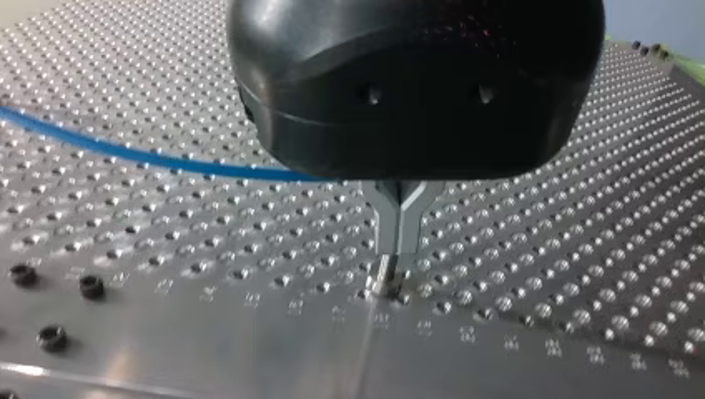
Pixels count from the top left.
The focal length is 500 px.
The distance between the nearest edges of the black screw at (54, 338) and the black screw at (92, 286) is 19 mm.
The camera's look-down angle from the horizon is 34 deg.
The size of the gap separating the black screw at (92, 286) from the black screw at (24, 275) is 20 mm.
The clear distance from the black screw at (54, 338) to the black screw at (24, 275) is 31 mm.
